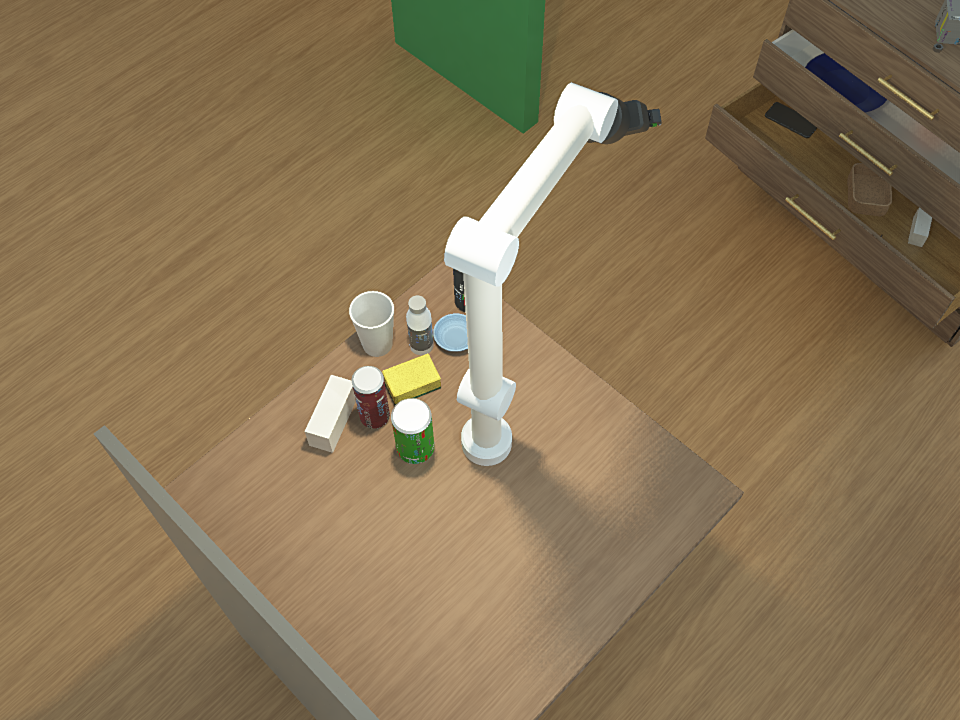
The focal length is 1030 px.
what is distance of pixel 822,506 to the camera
Somewhere near 8.5ft.
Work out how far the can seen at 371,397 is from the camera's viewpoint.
Around 5.6ft.
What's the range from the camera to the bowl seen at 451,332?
Depth: 6.2ft.
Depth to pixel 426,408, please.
About 5.5ft.
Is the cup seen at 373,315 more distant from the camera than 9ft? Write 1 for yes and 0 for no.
0
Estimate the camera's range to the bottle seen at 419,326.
5.9ft from the camera.
